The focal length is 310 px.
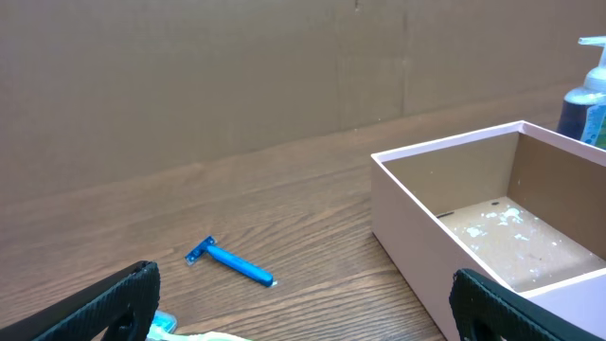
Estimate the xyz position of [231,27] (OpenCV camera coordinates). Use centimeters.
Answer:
(-12.2, -24.0, 51.2)

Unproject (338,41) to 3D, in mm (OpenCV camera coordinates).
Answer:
(63, -240, 566)

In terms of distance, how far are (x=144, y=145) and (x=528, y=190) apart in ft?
1.948

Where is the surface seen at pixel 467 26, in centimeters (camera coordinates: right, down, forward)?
(33.0, -29.3, 61.7)

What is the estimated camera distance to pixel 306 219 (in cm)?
40.4

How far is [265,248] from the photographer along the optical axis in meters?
0.365

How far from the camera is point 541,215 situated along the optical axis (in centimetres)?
33.4

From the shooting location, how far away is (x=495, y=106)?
65.4 cm

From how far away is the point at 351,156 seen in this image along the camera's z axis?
0.540 meters

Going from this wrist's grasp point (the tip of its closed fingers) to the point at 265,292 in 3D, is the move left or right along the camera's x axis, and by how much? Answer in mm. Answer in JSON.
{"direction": "left", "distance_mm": 38}

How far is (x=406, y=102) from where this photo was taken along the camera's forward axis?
0.662m

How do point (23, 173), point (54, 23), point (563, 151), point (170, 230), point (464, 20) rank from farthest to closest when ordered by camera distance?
point (464, 20)
point (23, 173)
point (54, 23)
point (170, 230)
point (563, 151)

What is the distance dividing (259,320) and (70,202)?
0.447 meters

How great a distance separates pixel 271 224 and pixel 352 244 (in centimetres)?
11.3

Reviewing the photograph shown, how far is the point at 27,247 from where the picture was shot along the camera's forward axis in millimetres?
426

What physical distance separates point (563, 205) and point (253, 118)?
0.479 m

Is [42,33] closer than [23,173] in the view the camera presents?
Yes

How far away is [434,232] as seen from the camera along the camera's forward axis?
0.225 metres

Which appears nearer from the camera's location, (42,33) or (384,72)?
(42,33)

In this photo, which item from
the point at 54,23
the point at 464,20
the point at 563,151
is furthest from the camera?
the point at 464,20

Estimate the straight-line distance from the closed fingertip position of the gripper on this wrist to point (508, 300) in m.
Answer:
0.055

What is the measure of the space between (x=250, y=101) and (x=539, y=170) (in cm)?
45.0

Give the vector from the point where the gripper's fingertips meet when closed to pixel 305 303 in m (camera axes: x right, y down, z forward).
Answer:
(0.002, 0.092, 0.196)

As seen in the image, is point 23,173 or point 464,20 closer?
point 23,173

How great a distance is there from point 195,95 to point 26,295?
0.362 metres

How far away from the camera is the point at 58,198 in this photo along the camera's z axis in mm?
547

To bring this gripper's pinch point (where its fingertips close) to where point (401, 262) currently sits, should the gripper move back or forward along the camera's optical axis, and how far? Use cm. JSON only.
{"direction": "forward", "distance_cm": 20.2}
